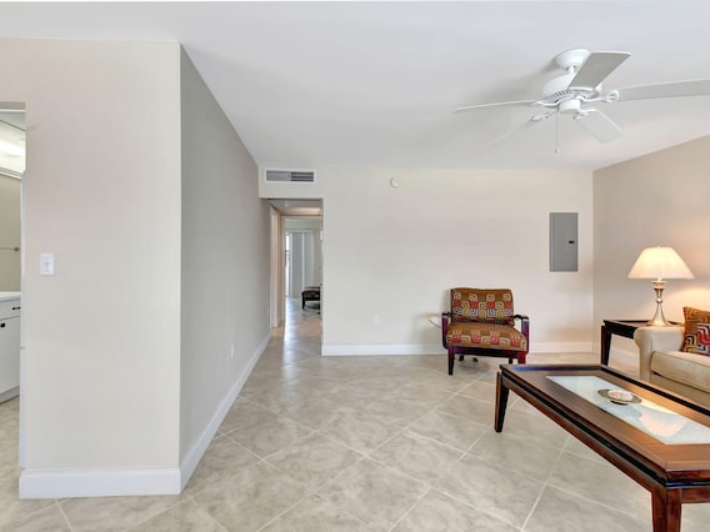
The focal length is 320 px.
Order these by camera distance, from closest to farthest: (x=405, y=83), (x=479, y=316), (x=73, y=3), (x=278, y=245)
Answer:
1. (x=73, y=3)
2. (x=405, y=83)
3. (x=479, y=316)
4. (x=278, y=245)

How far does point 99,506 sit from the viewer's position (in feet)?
5.01

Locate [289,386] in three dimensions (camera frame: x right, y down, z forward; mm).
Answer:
(-620, 1136, 3007)

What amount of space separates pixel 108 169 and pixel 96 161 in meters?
0.07

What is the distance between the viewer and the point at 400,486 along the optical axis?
1.68 meters

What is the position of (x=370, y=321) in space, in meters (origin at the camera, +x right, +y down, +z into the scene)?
(0.20, 0.71, 4.09)

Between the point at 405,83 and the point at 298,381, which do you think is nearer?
the point at 405,83

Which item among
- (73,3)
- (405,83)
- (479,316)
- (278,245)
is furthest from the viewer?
(278,245)

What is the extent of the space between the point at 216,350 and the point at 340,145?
87.4 inches

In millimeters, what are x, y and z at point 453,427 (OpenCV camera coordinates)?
(694, 1148, 2264)

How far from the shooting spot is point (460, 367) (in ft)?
11.7

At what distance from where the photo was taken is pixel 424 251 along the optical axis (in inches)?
162

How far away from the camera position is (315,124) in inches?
106

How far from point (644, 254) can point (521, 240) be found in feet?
4.18

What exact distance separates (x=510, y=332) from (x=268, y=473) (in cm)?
258

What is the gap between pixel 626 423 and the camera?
1419 millimetres

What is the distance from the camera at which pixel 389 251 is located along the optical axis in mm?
4090

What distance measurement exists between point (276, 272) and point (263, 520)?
4.24 m

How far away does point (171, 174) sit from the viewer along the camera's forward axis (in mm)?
1639

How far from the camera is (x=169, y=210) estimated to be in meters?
1.64

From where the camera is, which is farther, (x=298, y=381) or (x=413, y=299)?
(x=413, y=299)

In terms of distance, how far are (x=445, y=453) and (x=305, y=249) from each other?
7642 millimetres

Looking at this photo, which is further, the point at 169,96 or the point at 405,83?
the point at 405,83
